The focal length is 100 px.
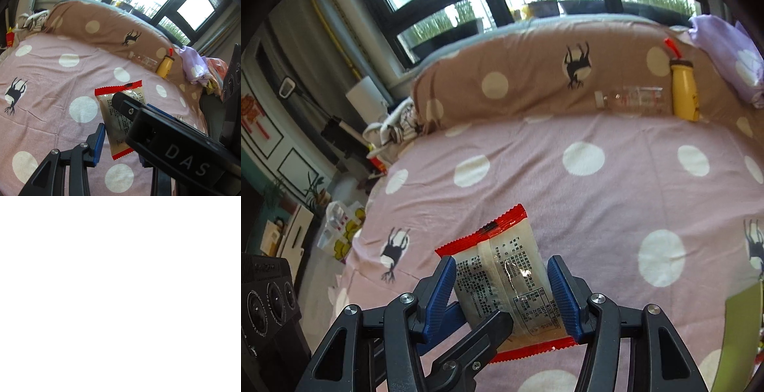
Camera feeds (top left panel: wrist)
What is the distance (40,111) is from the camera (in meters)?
0.17

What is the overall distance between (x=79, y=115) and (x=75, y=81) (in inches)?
3.83

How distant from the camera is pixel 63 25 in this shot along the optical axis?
33.4 cm

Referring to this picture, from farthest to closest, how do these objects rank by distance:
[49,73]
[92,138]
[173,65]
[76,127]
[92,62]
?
[173,65]
[92,62]
[49,73]
[76,127]
[92,138]

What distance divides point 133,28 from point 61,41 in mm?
344

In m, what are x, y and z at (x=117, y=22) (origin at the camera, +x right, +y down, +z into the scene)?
(-0.016, -0.365, 0.388)

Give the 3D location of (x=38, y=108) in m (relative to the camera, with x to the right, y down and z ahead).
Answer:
(-0.182, 0.021, 0.165)

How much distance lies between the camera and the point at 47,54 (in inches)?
9.62

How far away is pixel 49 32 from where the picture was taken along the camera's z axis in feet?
1.05

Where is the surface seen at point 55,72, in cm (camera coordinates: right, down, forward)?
(-18.2, -7.5, 23.3)

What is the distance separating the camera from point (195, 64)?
534 millimetres

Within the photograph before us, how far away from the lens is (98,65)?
0.33 metres

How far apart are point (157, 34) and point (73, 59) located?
18.46 inches

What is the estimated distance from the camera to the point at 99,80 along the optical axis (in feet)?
0.97

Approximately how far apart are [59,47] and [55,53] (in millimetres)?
44

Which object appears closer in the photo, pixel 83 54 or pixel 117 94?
pixel 117 94

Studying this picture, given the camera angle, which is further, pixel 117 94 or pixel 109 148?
pixel 109 148

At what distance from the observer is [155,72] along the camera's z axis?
52.8 centimetres

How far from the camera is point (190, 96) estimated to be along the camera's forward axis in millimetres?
682

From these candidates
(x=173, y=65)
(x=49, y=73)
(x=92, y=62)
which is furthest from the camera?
(x=173, y=65)

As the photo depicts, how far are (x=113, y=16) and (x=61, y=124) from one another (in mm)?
494

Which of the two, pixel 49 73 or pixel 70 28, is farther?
pixel 70 28

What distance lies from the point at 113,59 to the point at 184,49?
0.50 metres
